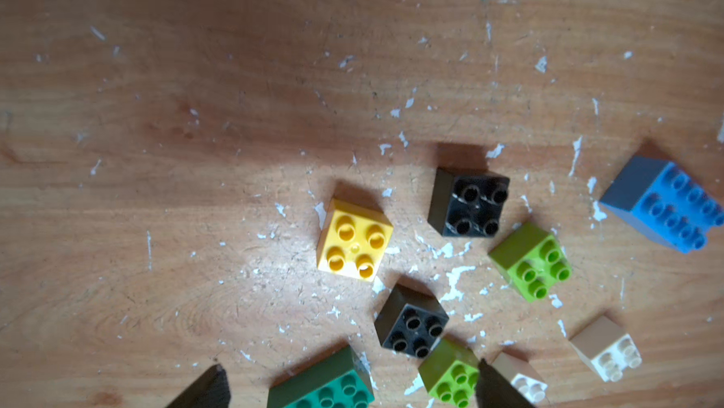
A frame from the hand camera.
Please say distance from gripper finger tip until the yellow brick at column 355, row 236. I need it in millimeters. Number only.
59
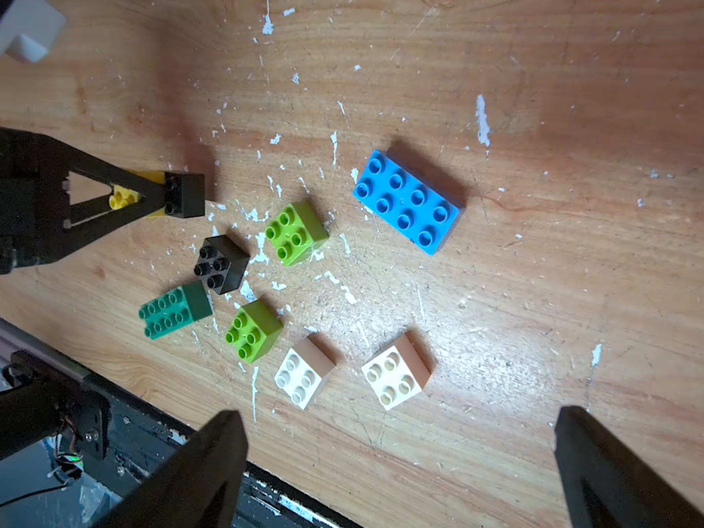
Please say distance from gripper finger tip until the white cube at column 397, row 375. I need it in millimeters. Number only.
133
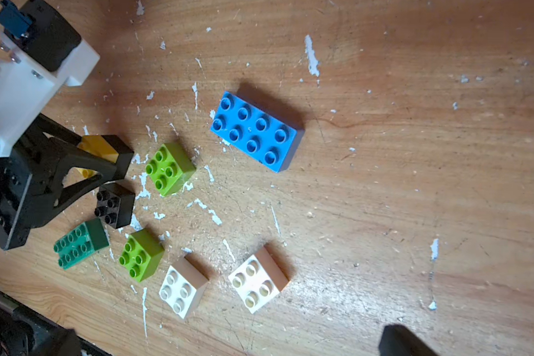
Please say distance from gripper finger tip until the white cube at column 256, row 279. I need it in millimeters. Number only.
155
